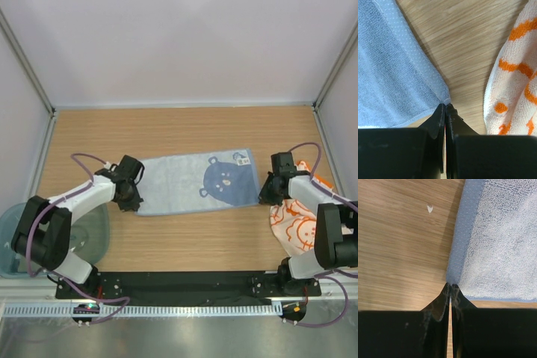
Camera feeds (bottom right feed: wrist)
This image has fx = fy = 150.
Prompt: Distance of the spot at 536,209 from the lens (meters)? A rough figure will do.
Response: 0.13 m

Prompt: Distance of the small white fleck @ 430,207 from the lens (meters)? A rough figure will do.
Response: 0.13 m

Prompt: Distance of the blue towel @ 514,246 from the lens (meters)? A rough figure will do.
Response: 0.15 m

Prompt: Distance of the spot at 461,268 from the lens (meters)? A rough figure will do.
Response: 0.16 m

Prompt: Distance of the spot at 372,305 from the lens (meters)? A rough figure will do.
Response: 0.18 m

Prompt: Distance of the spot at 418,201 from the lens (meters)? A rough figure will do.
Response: 0.12 m

